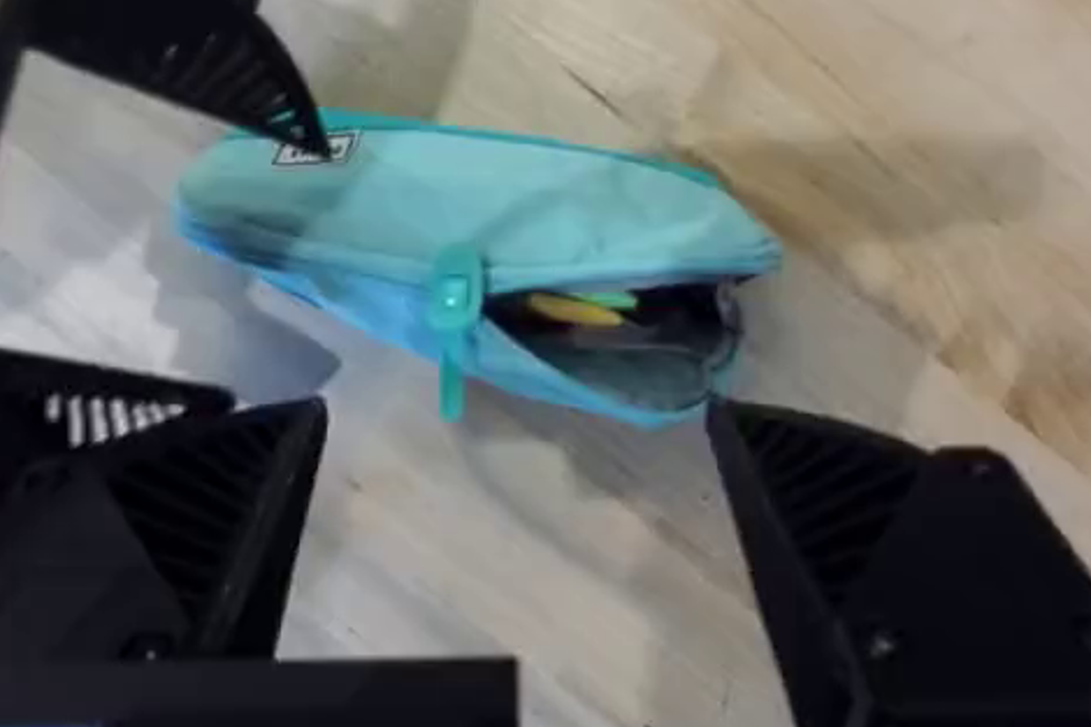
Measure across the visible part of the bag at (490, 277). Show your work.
Physical span ≈ 20.9 cm
Edges: (187, 235), (736, 311)
Apparent span = √((736 - 187)² + (311 - 235)²) = 554 px
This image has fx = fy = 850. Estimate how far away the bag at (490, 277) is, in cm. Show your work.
Distance from the camera = focal length × physical span / apparent span = 850 × 20.9 / 554 = 32.1 cm
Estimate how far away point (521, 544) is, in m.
0.401
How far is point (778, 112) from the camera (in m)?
0.350
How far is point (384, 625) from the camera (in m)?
0.420
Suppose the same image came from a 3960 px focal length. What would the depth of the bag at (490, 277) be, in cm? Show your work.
Distance from the camera = focal length × physical span / apparent span = 3960 × 20.9 / 554 = 149.4 cm
